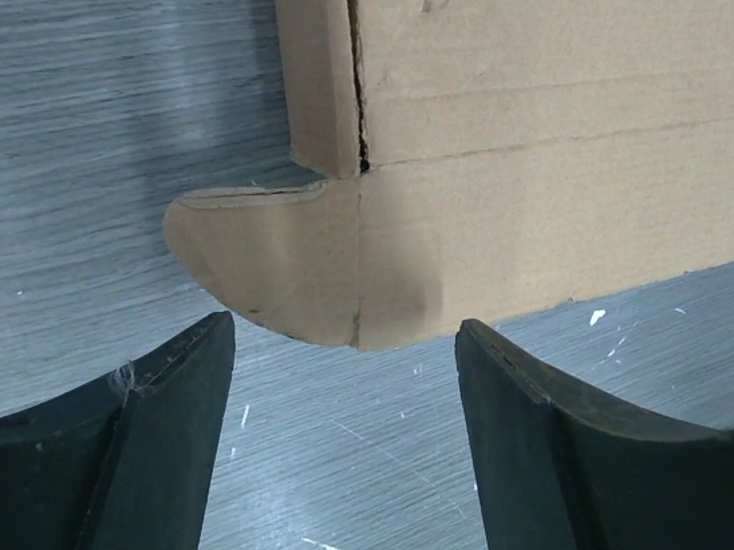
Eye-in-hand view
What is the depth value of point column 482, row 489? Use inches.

4.8 inches

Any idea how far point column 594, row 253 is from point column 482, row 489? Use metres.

0.090 metres

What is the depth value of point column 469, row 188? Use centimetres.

14.7 centimetres

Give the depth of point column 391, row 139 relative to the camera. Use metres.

0.133 metres

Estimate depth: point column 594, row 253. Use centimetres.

17.4 centimetres

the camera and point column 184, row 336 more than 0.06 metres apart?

yes

